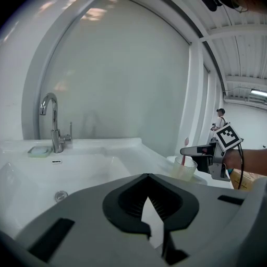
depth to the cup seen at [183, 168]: 19.8 cm
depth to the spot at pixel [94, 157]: 36.8 cm
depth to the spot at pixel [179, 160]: 23.9 cm
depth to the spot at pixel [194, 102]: 86.9 cm
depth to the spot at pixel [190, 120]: 93.5 cm
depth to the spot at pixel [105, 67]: 47.9 cm
